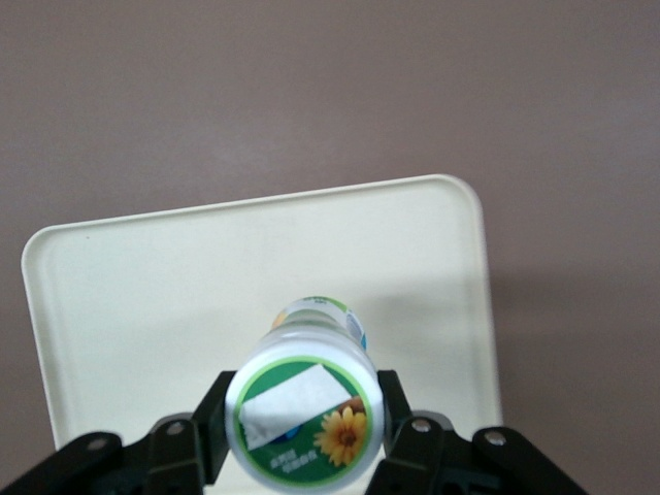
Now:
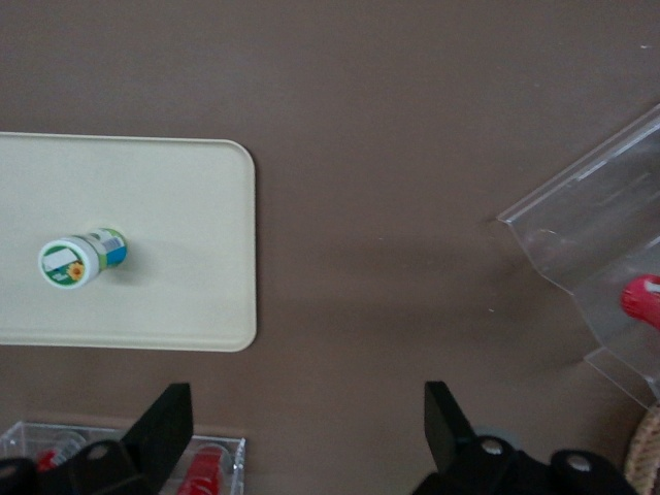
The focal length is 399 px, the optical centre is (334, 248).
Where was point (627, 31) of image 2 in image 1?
out of view
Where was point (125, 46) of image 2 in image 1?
[275, 76]
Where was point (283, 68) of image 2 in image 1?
[498, 64]
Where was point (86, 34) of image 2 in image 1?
[222, 70]
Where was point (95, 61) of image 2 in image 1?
[236, 102]
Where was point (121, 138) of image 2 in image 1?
[278, 200]
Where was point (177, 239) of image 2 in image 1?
[369, 332]
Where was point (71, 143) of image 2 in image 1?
[209, 219]
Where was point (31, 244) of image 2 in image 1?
[161, 369]
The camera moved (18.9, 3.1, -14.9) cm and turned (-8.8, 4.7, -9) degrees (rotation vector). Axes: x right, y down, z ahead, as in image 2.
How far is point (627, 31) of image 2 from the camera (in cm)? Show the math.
In image 1: out of view, so can't triangulate
Estimated depth: about 44.2 cm
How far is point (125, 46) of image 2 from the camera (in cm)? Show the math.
In image 1: (275, 76)
Lens distortion: small
Without the rotation = (275, 76) rotated by (8.8, -4.7, 9) degrees = (270, -16)
Disparity in x = 270 - 125 = 145 px
Pixels from centre = 270 - 334 = -64 px
Depth = (focal length * move right - pixels from centre * move ahead) / disparity = (399 * 18.9 - (-64) * (-14.9)) / 145 = (7541.1 - 953.6) / 145 = 6587.5 / 145 = 45.4 cm
